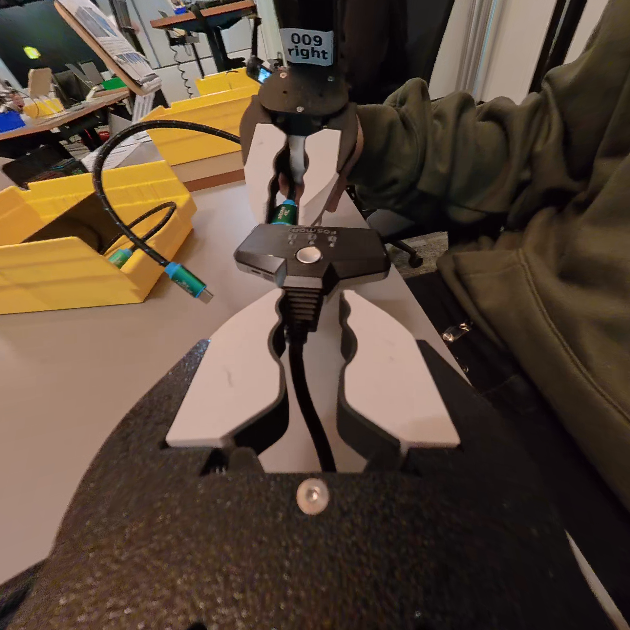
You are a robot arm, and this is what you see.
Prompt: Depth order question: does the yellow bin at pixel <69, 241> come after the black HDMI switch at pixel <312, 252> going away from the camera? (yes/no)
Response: yes

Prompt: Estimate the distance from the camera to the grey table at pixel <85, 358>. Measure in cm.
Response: It's 28.9 centimeters away.

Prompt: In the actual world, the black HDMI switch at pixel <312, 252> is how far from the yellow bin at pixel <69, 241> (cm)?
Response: Best guess: 26.1 centimeters.

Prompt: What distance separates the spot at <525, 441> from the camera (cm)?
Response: Looks like 19.6 centimeters.

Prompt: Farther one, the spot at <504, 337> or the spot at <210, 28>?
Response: The spot at <210, 28> is further.

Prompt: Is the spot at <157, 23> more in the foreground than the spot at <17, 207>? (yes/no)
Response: no

